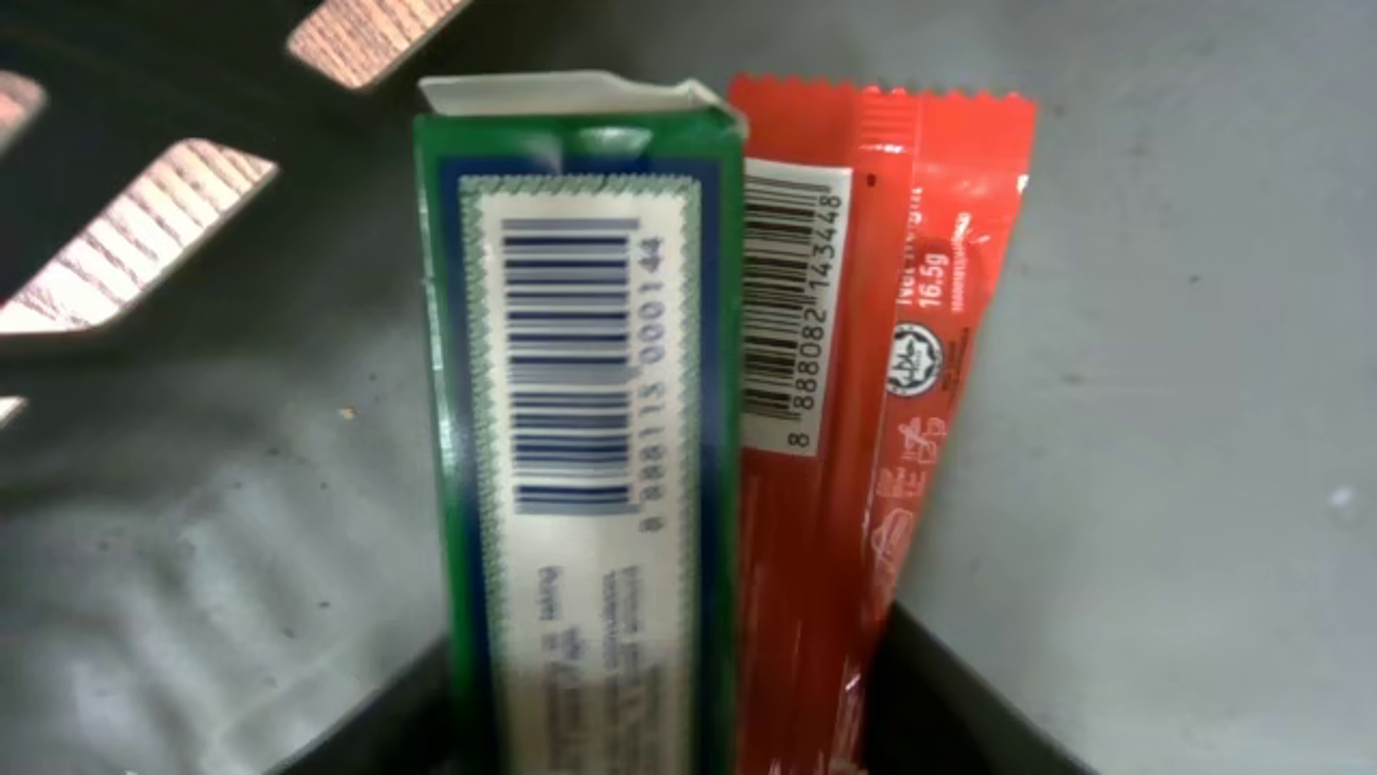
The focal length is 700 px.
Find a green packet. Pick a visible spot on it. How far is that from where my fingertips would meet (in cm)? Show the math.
Where the fingertips would meet: pixel (683, 637), depth ≈ 9.5 cm
Green packet: pixel (575, 162), depth ≈ 5.6 cm
Forward = object depth - fingertip depth = 5.6 - 9.5 = -3.9 cm
Right of the fingertips ≈ -0.8 cm
Down from the fingertips ≈ -5.2 cm
Total distance = √(forward² + right² + down²) = √((-3.9)² + (-0.8)² + (-5.2)²) = 6.5 cm
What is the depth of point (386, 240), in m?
0.086
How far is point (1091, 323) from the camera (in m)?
0.091
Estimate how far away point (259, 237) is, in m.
0.080
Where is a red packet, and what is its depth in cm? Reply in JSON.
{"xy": [887, 171], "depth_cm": 8.0}
